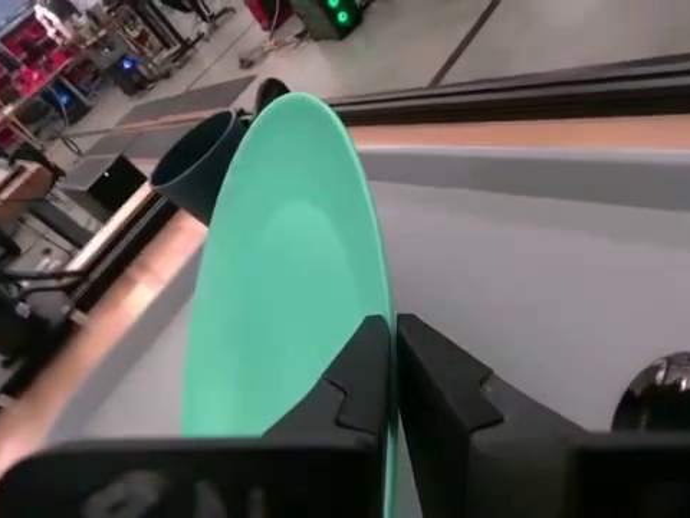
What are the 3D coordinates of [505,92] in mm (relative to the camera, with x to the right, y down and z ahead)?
(108, -112, 311)

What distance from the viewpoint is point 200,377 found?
213 millimetres

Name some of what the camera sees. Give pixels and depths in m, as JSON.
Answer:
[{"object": "spoon", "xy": [680, 394], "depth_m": 0.150}]

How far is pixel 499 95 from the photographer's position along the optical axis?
31.3 centimetres

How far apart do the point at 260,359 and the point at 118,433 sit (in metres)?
0.22

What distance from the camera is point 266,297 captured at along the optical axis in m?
0.20

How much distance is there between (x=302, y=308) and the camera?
0.578 feet

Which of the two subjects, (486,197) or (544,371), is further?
(486,197)

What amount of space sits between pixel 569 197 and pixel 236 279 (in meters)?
0.18

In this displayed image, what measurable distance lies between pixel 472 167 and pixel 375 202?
9.1cm

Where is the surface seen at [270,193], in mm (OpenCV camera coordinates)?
(-31, -28, 197)

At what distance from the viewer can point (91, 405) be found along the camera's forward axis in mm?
381

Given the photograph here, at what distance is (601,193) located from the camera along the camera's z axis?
9.02 inches

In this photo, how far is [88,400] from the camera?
1.250 ft

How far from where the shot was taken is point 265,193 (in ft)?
0.65

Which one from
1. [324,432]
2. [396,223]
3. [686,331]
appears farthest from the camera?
[396,223]

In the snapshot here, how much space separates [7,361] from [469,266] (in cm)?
49.6

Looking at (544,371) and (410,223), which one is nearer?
(544,371)
